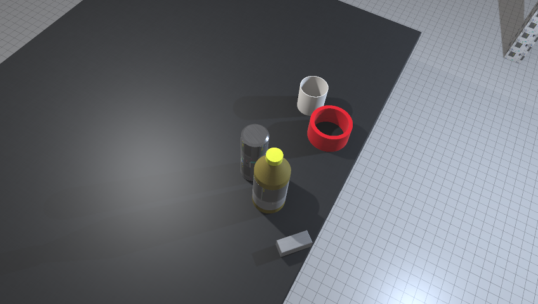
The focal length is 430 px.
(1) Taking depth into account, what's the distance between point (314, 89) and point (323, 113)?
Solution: 78 mm
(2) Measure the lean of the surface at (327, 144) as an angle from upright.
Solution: 0°
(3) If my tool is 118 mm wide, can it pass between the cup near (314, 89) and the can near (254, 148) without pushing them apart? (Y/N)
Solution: Y
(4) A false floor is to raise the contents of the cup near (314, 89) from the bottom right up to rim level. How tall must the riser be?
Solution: 65 mm
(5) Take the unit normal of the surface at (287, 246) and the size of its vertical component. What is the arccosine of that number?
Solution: 0°
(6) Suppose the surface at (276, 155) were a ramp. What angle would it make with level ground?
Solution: 0°
